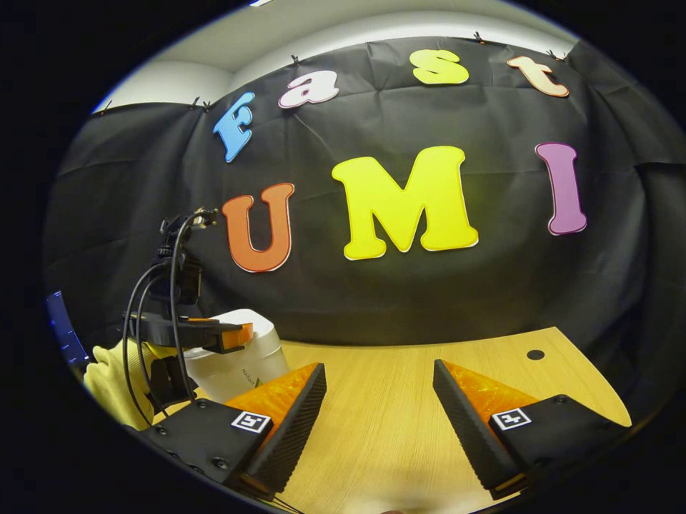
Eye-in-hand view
Question: Depth check: which is nearer the camera, the wooden table seen at [392, 399] or point [360, 422]?
Answer: Point [360, 422]

Question: Point [260, 287] vs point [417, 243], which is nearer the lens?
Answer: Point [417, 243]

Question: How far does point [303, 183] lie from the point of view of this shot, in cm?
Answer: Approx. 69.0 cm

